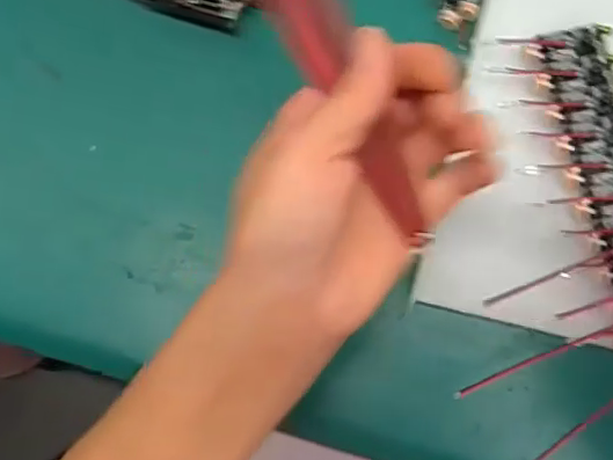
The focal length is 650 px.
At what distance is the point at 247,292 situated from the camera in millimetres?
212

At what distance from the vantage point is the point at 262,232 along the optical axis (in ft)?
0.685

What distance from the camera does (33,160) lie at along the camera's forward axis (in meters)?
0.491

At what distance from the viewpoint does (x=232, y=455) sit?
9.19 inches

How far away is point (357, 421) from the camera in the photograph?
0.299m

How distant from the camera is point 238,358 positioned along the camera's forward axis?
21.7cm

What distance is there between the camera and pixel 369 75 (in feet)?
0.719

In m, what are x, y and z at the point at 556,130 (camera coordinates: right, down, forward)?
(0.117, -0.046, 0.288)

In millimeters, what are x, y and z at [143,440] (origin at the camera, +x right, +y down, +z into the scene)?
(-50, 70, 234)

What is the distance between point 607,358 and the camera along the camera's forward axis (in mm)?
272

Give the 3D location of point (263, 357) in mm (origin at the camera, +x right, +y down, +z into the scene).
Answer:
(-11, 41, 216)

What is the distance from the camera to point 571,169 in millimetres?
283

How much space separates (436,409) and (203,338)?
0.122 meters

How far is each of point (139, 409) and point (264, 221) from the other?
0.080 metres
